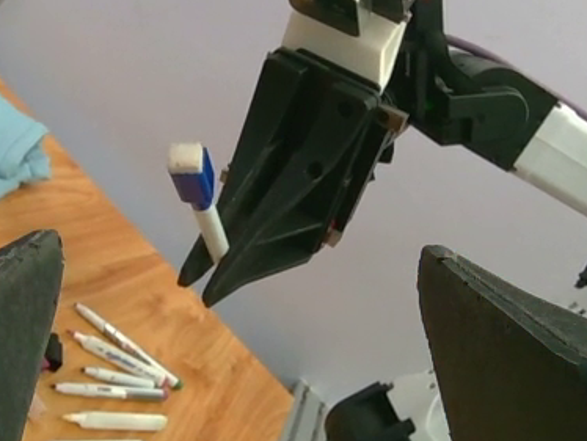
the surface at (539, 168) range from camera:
41.6cm.
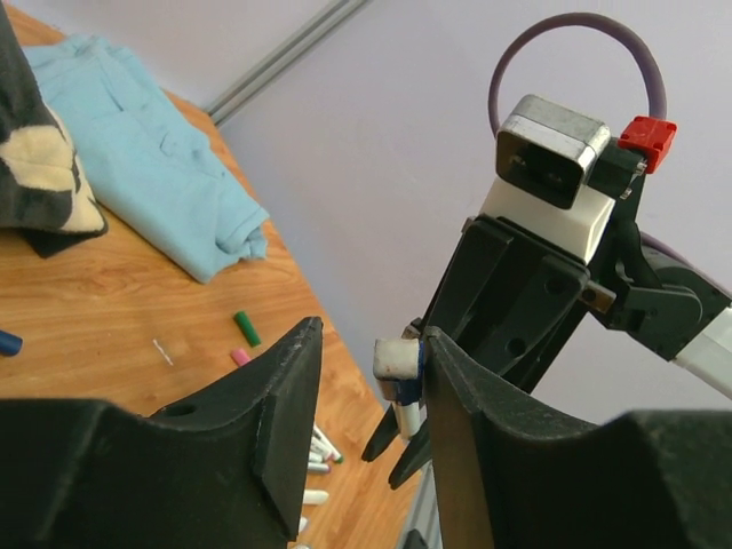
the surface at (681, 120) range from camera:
64.8cm.
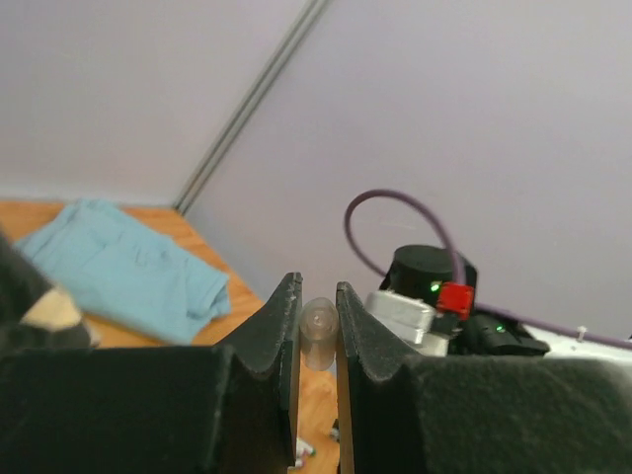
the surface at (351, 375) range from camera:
6.8cm.
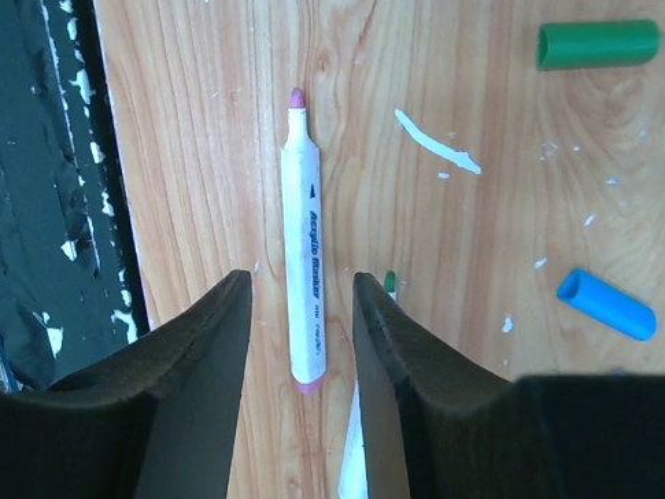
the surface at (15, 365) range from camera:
22.7cm.
